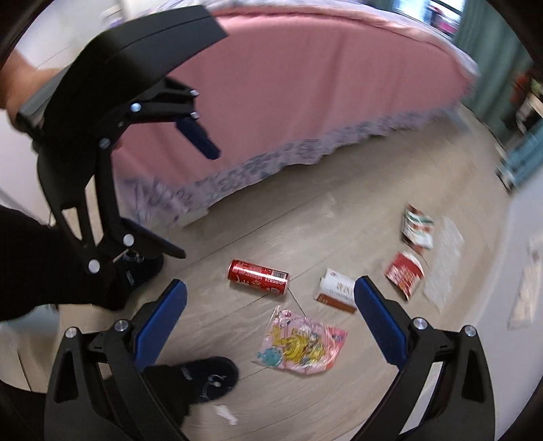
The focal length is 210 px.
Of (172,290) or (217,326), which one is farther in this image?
(217,326)

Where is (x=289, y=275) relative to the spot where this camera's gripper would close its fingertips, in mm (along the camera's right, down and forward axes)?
(47, 83, 378)

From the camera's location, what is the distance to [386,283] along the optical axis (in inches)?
19.40

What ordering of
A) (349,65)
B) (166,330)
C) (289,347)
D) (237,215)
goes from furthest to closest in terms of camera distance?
(237,215) > (289,347) > (349,65) > (166,330)

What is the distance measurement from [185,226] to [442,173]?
39.43 inches

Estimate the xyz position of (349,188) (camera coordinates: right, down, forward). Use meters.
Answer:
(0.238, -0.118, 0.596)

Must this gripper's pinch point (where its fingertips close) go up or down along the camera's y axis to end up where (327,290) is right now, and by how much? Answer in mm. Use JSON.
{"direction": "down", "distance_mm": 119}

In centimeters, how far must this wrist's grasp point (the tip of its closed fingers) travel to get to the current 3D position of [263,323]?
38.8

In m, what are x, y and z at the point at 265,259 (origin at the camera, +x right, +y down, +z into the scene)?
(-0.012, 0.082, 0.528)

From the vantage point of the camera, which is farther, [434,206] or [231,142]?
[434,206]

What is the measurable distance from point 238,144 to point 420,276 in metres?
0.594

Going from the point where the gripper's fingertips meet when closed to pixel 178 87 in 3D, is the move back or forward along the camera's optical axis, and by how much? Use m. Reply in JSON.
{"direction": "forward", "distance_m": 0.033}

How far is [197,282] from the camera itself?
515 millimetres

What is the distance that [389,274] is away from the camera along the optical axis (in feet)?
1.618

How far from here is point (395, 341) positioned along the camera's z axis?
6.6 centimetres

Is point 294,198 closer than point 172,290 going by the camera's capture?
No

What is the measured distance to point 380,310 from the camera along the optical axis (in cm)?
8.2

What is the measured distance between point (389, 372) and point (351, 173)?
618 millimetres

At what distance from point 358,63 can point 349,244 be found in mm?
462

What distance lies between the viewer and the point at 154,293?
1.670ft

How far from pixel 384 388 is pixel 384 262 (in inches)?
14.22

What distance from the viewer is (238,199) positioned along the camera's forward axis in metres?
0.602

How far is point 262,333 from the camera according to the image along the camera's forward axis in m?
0.455

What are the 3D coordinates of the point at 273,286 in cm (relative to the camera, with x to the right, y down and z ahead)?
(0.6, 13.2, 45.6)

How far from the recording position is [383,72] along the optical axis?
0.370m

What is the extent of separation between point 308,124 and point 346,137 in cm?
15.9

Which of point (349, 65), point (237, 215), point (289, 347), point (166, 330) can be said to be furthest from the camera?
point (237, 215)
